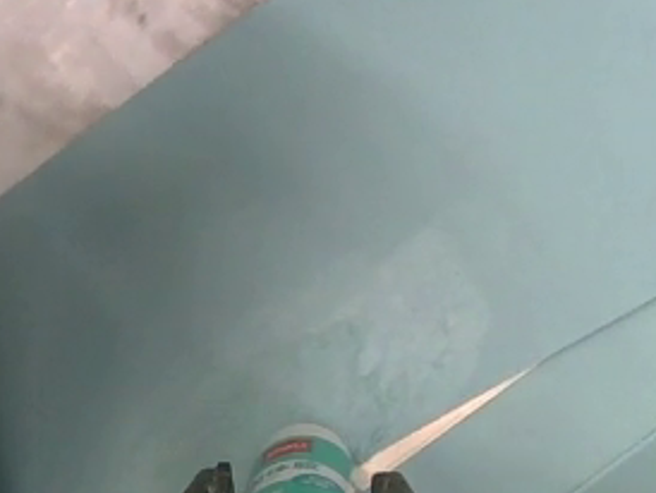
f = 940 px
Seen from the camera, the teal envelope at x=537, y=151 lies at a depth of 0.182 meters.
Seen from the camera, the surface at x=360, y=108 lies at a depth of 0.184 meters.
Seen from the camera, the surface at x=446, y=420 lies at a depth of 0.175 meters.
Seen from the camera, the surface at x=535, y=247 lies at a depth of 0.179 meters.
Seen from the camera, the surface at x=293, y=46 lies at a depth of 0.187 meters.
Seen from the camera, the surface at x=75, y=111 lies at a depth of 0.187 meters.
